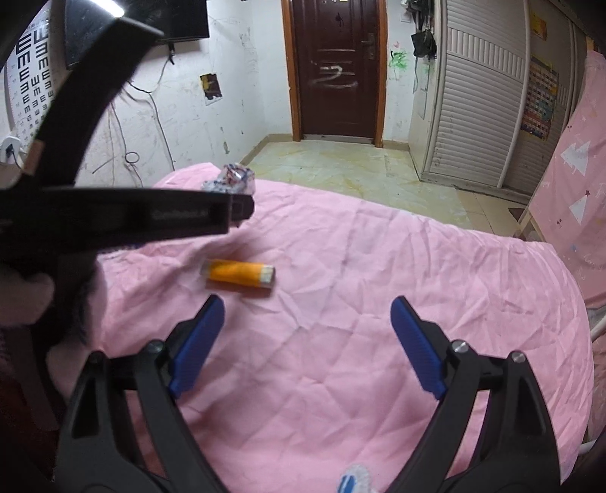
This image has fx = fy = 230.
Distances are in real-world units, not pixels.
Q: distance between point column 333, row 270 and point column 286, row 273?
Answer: 0.035 metres
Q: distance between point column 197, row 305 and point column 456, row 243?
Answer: 0.224 metres
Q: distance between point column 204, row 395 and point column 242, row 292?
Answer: 0.080 metres
